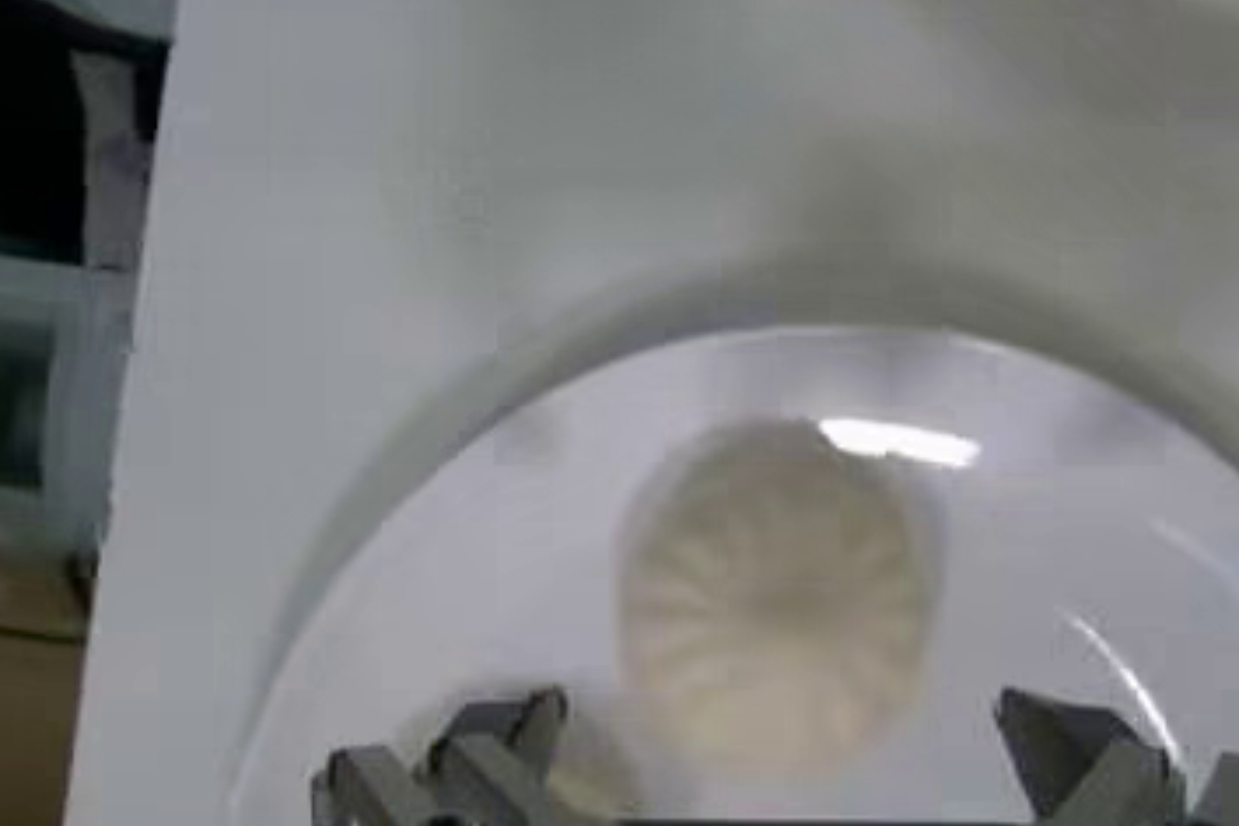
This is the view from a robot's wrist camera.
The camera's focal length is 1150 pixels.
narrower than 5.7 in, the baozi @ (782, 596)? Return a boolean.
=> True
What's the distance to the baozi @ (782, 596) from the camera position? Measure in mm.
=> About 313 mm
